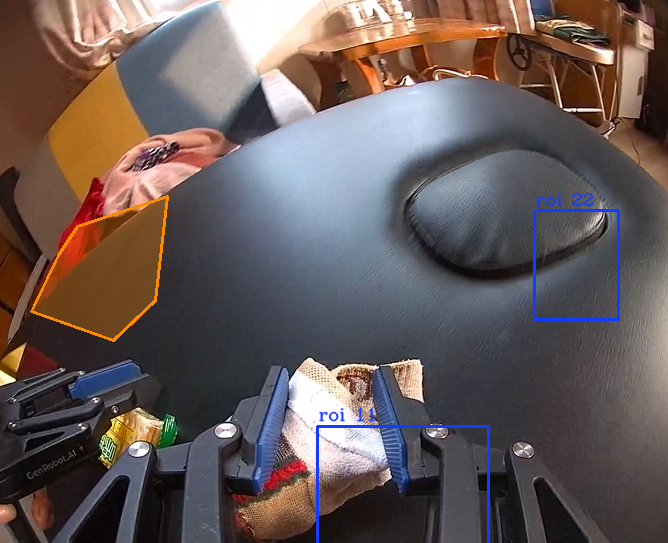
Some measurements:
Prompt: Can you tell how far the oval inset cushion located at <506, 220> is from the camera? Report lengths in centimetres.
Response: I'd estimate 16.1cm.

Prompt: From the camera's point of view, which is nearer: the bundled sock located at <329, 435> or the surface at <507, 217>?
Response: The bundled sock located at <329, 435> is the nearer one.

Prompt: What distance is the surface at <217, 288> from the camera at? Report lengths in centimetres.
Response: It's roughly 20.4cm from the lens.

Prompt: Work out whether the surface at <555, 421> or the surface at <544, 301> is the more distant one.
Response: The surface at <544, 301> is farther.

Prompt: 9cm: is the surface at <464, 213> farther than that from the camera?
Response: Yes.

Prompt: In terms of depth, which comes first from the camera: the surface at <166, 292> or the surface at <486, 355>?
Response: That's the surface at <486, 355>.

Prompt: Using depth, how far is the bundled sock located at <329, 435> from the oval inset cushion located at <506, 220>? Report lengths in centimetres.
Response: I get 15.9cm.

